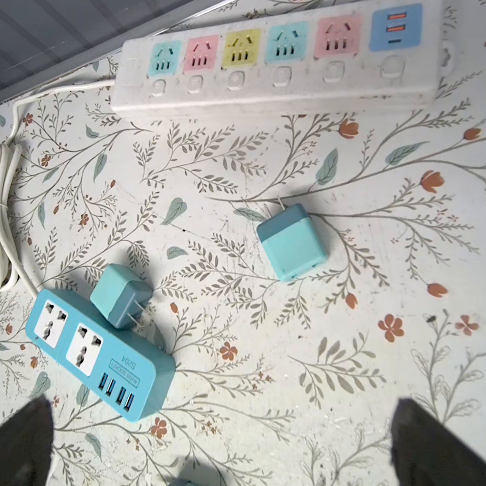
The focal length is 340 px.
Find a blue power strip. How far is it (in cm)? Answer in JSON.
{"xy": [113, 360], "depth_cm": 29.7}
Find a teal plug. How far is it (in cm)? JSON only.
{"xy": [289, 238], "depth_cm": 26.1}
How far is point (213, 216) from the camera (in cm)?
32.2
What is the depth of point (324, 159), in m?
0.291
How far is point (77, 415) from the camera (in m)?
0.336
